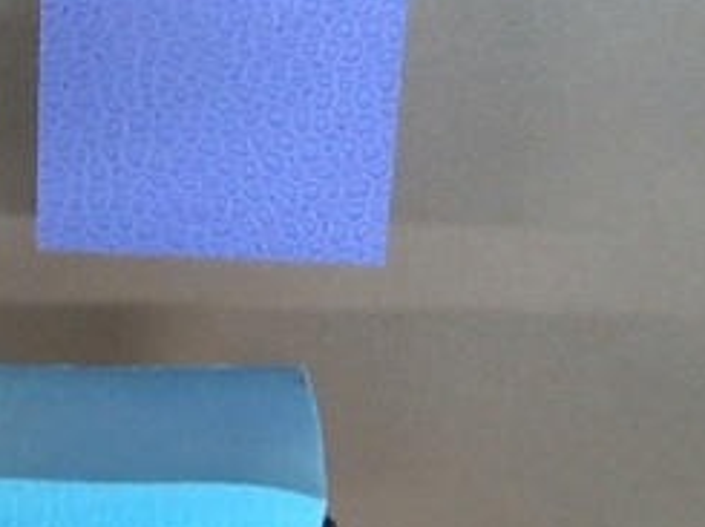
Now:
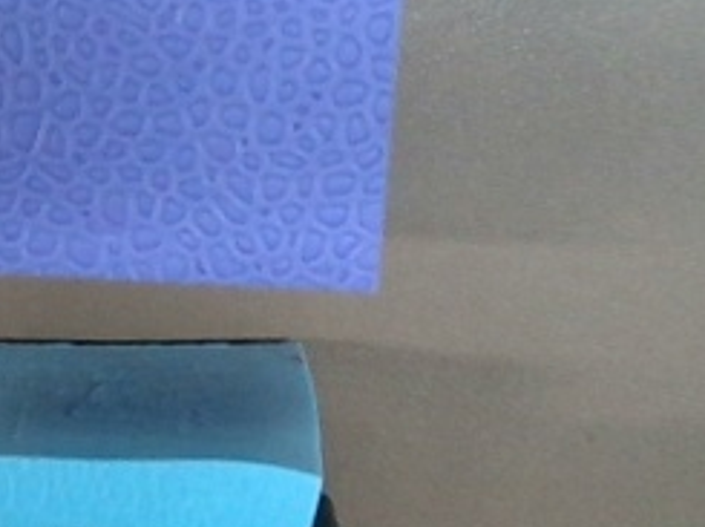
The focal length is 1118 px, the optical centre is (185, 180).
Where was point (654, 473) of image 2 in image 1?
[605, 405]
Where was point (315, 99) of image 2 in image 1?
[341, 130]
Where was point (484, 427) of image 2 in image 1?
[472, 369]
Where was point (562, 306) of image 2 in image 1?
[532, 275]
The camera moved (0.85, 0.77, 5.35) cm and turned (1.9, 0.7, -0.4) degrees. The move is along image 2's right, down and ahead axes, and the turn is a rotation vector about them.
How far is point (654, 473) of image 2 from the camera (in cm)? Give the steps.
Match in image 1: (605, 405)
Lens distortion: small
Corrected for the turn = (605, 405) rotated by (-1.9, -0.7, 0.4) degrees = (591, 446)
Disparity in x = 591 - 654 = -63 px
Pixels from centre = 591 - 185 = 406 px
Depth = (focal length × move right - pixels from centre × move ahead) / disparity = (1118 × 0.85 - 406 × 5.35) / (-63) = (950.3 - 2172.1) / (-63) = -1221.8 / (-63) = 19.4 cm
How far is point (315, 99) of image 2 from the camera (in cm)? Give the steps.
Match in image 1: (341, 130)
Lens distortion: small
Corrected for the turn = (341, 130) rotated by (-1.9, -0.7, 0.4) degrees = (327, 168)
Disparity in y = 168 - 99 = 69 px
Pixels from centre = 168 - 180 = -12 px
Depth = (focal length × move down - pixels from centre × move ahead) / disparity = (1118 × 0.77 - (-12) × 5.35) / 69 = (860.86 - (-64.2)) / 69 = 925.06 / 69 = 13.4 cm
